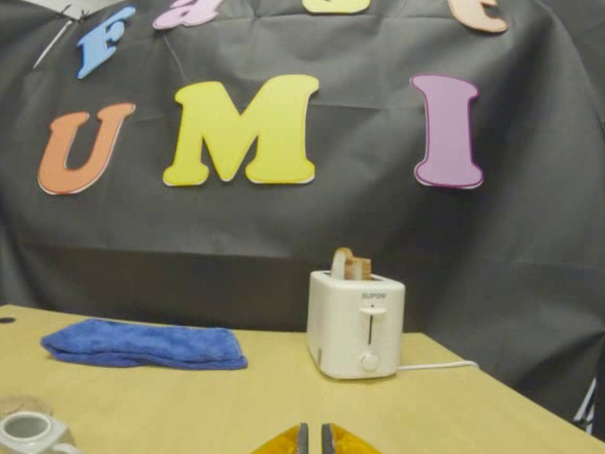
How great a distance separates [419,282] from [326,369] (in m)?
0.342

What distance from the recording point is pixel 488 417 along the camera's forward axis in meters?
0.323

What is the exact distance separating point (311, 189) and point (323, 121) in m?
0.181

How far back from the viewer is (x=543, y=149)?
2.151 ft

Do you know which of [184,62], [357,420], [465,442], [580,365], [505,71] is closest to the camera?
[465,442]

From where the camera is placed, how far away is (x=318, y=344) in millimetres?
519

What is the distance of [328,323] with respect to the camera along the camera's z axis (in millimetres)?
484

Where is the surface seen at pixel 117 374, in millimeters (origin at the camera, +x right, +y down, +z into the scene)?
(-277, 229, 413)

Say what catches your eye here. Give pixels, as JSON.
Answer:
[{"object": "teapot", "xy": [35, 449]}]

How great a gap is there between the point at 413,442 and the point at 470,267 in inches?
19.60

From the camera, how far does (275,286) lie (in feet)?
2.388

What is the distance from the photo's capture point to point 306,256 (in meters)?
0.722

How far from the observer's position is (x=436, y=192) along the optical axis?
2.306 ft

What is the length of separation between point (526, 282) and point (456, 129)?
1.346 ft

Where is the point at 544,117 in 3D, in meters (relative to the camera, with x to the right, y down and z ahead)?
(0.567, -0.343, 0.658)

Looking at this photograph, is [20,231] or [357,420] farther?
[20,231]

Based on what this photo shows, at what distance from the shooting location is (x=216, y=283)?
73.2 cm

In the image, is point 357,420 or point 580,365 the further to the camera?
point 580,365
